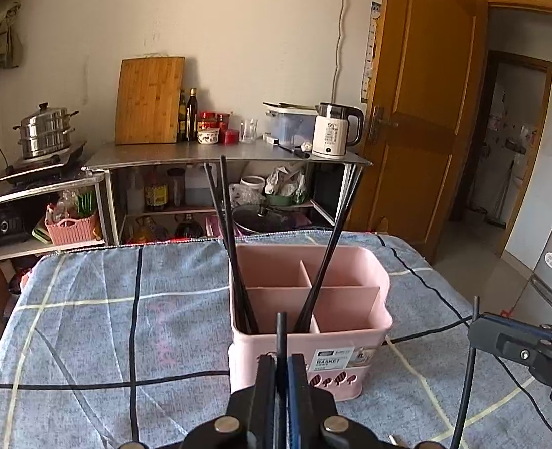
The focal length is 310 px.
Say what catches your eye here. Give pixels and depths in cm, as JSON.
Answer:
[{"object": "black chopstick", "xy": [280, 334], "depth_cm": 13.0}, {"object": "pink divided basket", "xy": [363, 334], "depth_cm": 25.0}]

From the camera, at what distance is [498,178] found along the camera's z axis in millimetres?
3117

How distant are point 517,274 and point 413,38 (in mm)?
2205

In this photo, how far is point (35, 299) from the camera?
37.2 cm

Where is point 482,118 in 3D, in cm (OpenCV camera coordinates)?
(217.6, -126.5, 265.9)

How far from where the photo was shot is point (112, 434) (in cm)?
21.7

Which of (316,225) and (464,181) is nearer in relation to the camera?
(316,225)

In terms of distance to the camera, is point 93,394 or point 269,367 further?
point 93,394

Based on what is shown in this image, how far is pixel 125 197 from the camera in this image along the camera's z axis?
135.3 cm

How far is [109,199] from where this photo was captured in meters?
1.072

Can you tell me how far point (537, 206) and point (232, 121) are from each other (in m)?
2.584

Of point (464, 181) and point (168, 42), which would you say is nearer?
point (168, 42)

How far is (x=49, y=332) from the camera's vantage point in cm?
31.8

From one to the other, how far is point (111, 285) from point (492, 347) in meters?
0.483

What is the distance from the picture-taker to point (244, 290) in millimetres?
262

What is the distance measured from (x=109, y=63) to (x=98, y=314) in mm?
1376

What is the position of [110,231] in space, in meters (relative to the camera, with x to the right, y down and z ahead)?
(-0.663, 0.003, 1.122)

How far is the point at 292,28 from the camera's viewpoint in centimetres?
140.9
